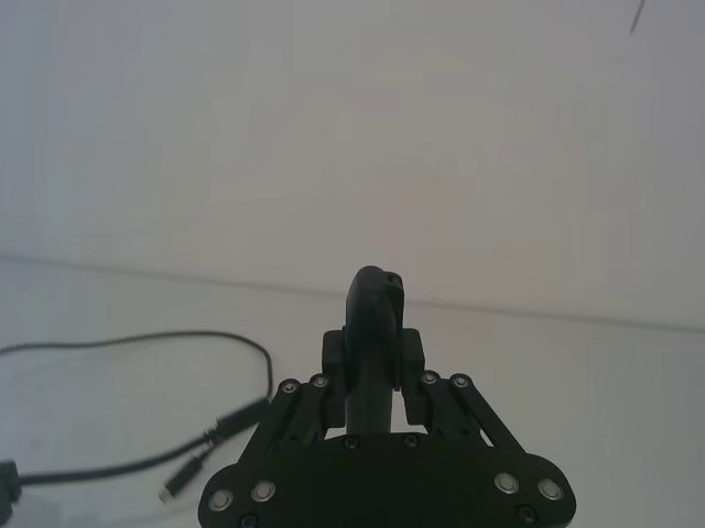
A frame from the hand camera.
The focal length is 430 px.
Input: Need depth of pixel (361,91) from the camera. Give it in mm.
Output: The camera is 458 mm from pixel (361,91).
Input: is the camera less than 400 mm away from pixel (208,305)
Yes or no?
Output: No
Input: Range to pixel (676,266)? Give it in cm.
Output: 47.8 cm from the camera.
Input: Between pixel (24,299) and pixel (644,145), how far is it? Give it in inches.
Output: It's about 28.6 in.
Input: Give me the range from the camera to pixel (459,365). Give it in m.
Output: Looks like 0.406 m.
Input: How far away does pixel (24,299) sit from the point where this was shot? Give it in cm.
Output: About 53.2 cm.
